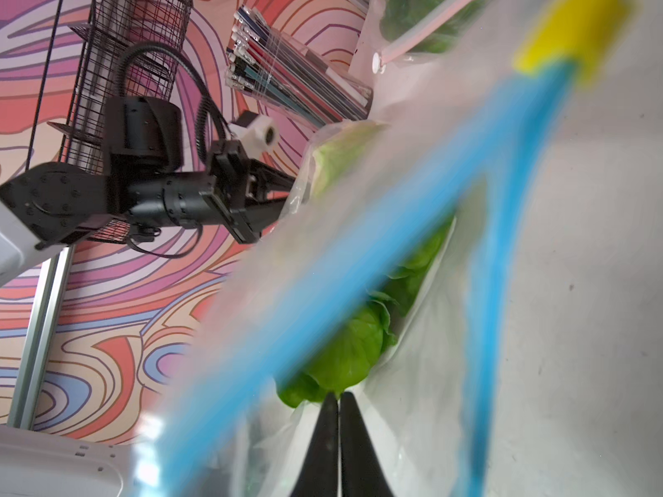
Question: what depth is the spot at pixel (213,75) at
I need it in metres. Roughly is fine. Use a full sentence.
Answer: The camera is separated from the spot at pixel (213,75) by 0.51 m.

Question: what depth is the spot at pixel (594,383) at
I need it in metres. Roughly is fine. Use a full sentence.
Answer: The camera is separated from the spot at pixel (594,383) by 0.11 m.

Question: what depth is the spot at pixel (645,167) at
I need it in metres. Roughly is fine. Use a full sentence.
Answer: The camera is separated from the spot at pixel (645,167) by 0.11 m.

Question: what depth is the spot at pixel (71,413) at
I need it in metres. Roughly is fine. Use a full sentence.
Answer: The camera is separated from the spot at pixel (71,413) by 0.55 m.

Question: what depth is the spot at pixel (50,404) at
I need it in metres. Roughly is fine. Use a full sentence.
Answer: The camera is separated from the spot at pixel (50,404) by 0.54 m.

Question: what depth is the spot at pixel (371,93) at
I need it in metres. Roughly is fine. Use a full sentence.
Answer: The camera is separated from the spot at pixel (371,93) by 0.39 m.

